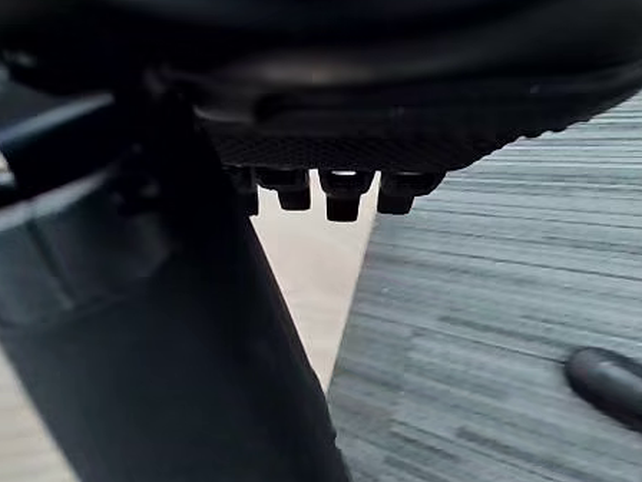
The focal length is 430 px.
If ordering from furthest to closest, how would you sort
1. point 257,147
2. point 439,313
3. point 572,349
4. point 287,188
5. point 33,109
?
point 439,313, point 572,349, point 287,188, point 257,147, point 33,109

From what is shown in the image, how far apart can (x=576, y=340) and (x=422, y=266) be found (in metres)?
0.228

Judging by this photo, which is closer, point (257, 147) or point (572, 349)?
point (257, 147)

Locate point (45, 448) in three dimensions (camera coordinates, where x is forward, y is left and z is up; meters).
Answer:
(0.321, 0.207, -0.156)

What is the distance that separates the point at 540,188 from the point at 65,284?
659 millimetres

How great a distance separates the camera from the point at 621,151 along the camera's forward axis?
570 mm

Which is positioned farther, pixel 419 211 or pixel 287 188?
pixel 419 211

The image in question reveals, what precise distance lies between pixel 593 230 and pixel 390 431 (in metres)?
0.394

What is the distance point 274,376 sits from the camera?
0.211ft

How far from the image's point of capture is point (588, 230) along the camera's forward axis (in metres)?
0.568

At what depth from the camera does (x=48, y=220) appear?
0.046 metres

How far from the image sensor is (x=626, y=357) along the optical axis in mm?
511

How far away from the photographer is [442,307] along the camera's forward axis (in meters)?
0.642

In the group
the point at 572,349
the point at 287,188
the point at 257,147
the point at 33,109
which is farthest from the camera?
the point at 572,349

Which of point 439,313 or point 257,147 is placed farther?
point 439,313

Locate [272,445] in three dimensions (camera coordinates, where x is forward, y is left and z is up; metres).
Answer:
(0.063, 0.007, -0.030)

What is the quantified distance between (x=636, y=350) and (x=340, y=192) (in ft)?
1.809

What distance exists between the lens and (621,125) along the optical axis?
22.72 inches

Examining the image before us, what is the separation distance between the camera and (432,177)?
0.117 m

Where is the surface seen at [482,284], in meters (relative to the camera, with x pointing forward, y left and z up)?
(0.620, -0.231, -0.062)

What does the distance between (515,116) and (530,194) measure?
24.23 inches

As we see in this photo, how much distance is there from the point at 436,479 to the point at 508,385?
165 mm

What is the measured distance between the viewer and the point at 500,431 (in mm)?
562
